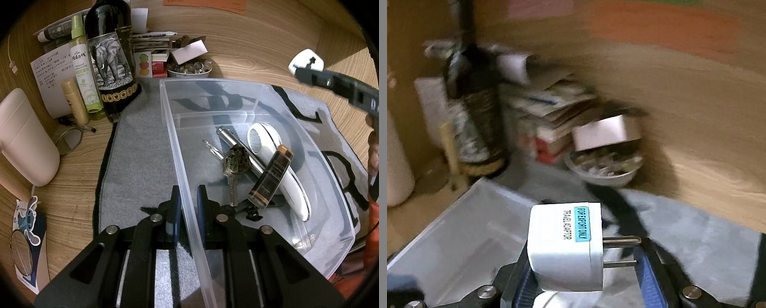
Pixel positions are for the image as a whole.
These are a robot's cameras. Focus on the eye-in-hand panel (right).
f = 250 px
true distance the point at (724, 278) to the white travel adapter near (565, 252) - 9 inches
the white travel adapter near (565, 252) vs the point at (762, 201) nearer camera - the white travel adapter near (565, 252)
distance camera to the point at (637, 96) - 14 inches
